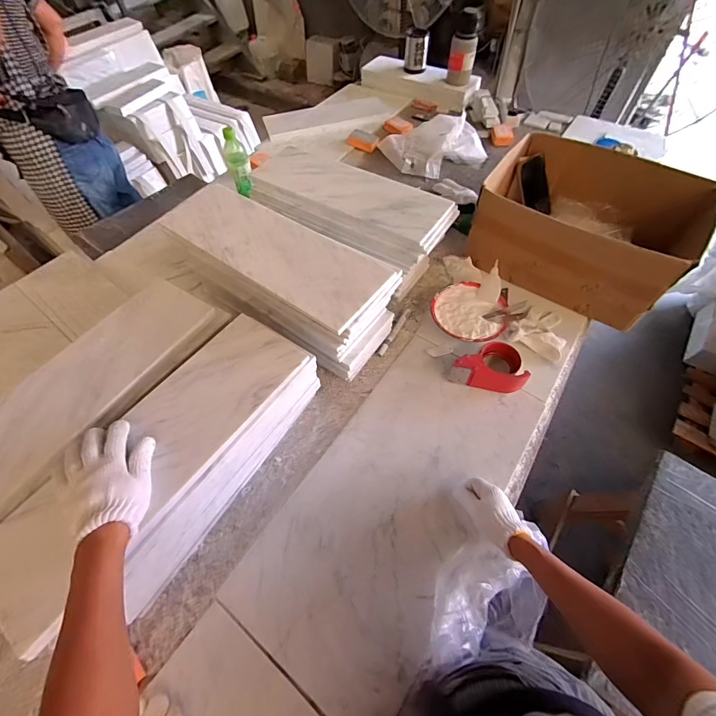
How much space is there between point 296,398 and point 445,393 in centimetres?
30.4

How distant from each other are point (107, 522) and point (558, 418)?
1.602 meters

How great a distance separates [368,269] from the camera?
0.598 m

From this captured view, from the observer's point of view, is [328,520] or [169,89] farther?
[169,89]

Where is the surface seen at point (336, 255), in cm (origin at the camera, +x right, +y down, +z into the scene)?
(-3.7, -17.8, 61.8)

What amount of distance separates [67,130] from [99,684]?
5.188 feet

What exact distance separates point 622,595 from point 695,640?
115mm

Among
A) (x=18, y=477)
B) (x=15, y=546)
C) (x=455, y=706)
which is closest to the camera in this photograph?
(x=455, y=706)

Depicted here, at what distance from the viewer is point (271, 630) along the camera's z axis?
536mm

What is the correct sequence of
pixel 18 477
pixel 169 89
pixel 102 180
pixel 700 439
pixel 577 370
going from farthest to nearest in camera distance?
pixel 169 89 > pixel 577 370 > pixel 102 180 > pixel 700 439 > pixel 18 477

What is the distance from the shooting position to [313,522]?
2.010 feet

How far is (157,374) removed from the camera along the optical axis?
58.1 cm

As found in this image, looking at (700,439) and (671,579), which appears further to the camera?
(700,439)

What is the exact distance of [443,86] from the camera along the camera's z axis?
1320 mm

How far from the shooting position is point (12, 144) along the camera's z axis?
3.868 ft

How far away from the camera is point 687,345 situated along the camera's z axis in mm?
1408

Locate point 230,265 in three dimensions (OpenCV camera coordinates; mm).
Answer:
(-220, -160, 618)

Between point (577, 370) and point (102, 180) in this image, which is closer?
point (102, 180)

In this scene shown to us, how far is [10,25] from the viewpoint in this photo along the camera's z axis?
3.417 feet

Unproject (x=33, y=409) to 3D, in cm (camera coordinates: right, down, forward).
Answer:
(-48.7, 7.7, 53.7)

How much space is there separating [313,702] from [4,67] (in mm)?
1742

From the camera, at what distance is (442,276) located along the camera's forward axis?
35.89 inches

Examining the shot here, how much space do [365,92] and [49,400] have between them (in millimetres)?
1484
